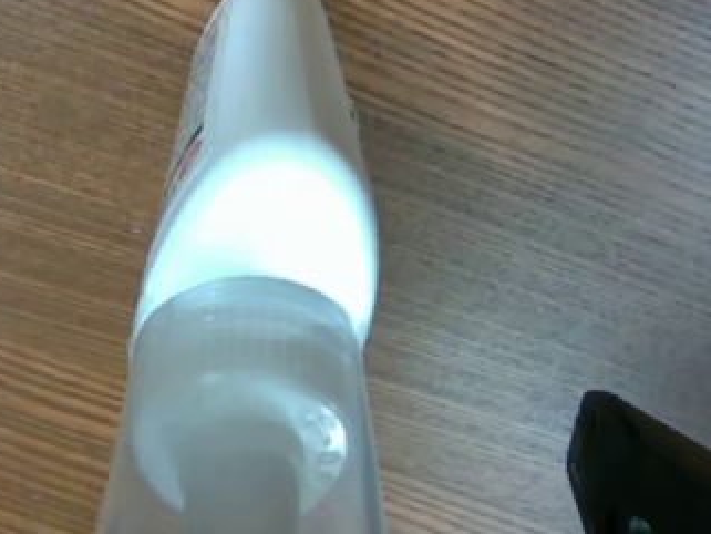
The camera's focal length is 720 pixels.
1. whats the distance to the bottle located at (242,484) from the gripper fingers
Report lengths in centimetres. Roughly is fine.
2 centimeters.
